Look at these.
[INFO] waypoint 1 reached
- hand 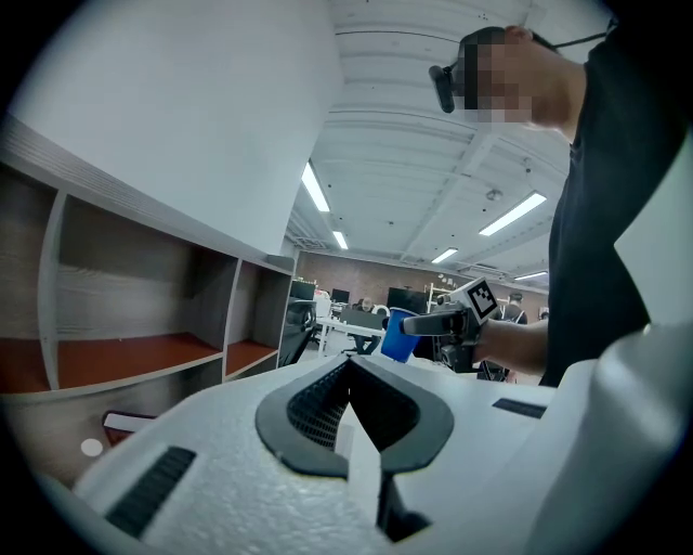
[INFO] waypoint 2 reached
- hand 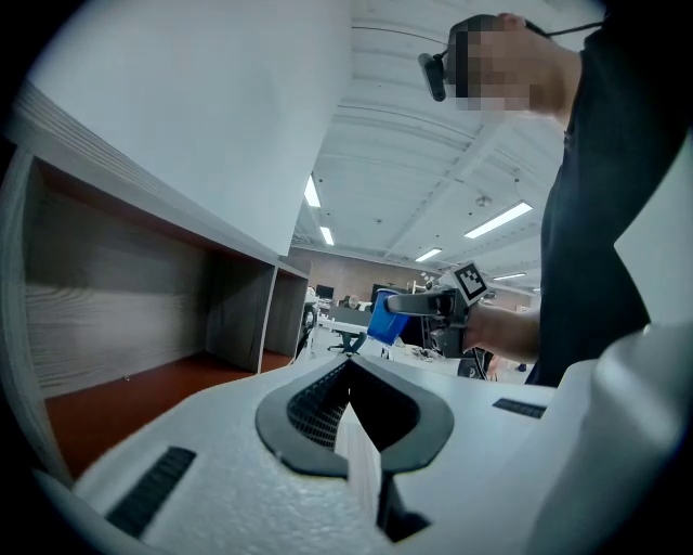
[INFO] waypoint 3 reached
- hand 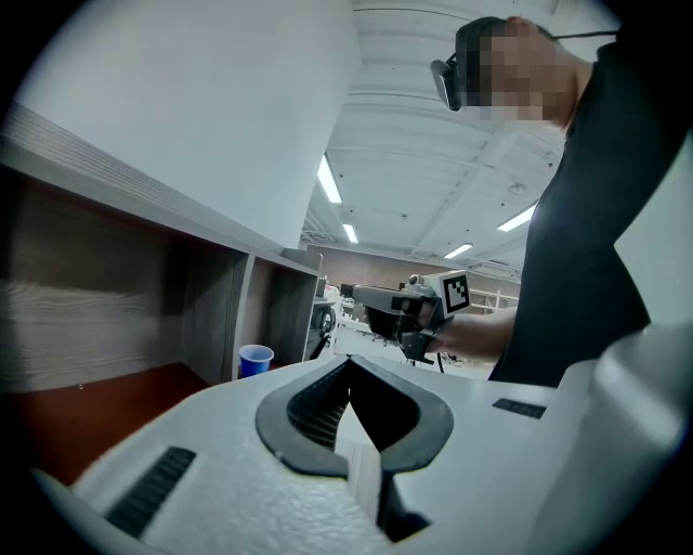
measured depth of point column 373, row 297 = 0.2 metres
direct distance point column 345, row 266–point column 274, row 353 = 4.2 metres
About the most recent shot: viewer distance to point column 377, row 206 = 3.0 metres
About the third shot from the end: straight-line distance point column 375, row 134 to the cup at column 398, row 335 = 2.1 metres
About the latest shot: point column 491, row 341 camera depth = 0.2 metres
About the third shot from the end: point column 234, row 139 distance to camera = 0.3 metres
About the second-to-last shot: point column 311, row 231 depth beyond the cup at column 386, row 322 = 4.1 metres
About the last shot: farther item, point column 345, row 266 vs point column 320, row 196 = point column 345, row 266
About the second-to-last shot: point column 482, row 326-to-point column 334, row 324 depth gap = 2.2 metres
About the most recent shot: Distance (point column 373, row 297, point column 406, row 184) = 2.6 metres
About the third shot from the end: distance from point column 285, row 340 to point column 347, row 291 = 3.7 metres
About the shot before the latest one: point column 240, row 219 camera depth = 0.3 metres
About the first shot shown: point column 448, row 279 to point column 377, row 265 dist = 2.2 metres
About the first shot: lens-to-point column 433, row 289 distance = 4.4 metres
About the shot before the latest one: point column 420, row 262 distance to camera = 4.7 metres
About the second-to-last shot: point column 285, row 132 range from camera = 0.4 metres
